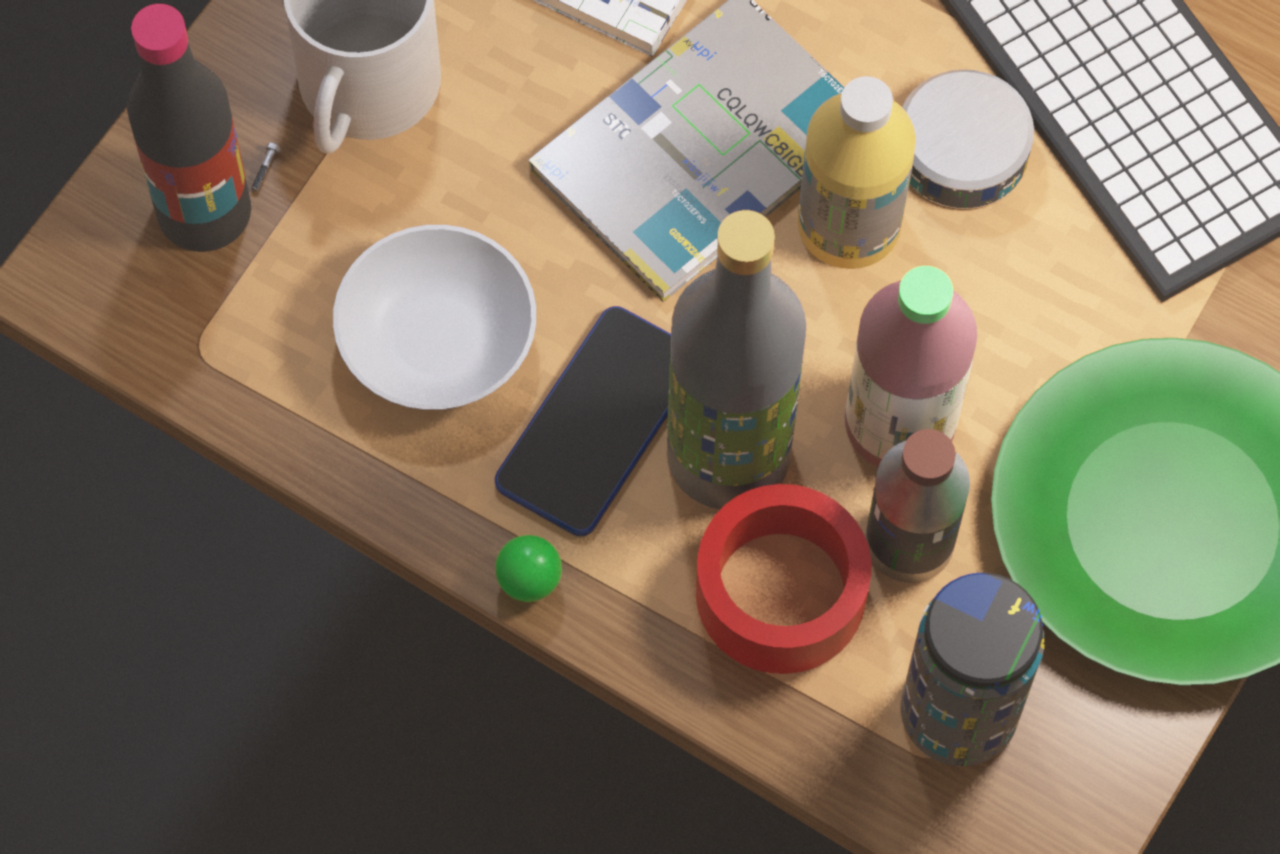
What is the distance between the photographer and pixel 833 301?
6.922ft

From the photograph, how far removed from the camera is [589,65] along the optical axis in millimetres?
2174

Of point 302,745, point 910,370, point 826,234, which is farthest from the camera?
point 302,745

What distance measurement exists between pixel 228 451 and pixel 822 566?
0.369 meters

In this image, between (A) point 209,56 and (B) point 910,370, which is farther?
(A) point 209,56

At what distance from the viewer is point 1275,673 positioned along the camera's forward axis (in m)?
2.979

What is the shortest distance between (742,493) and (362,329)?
0.259 m

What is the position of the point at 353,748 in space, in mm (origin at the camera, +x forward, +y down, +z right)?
(2946, 280, -249)

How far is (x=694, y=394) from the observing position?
191.5 centimetres

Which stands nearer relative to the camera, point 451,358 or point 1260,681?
point 451,358

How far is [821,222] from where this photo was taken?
207.5 cm

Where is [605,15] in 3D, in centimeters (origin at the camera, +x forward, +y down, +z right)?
(216.8, -26.4, -2.2)

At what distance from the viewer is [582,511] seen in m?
2.045

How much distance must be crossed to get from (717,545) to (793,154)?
0.284 meters

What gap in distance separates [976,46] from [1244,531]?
36.6 centimetres

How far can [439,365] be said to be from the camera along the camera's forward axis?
2087 millimetres

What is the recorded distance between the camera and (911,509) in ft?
6.374
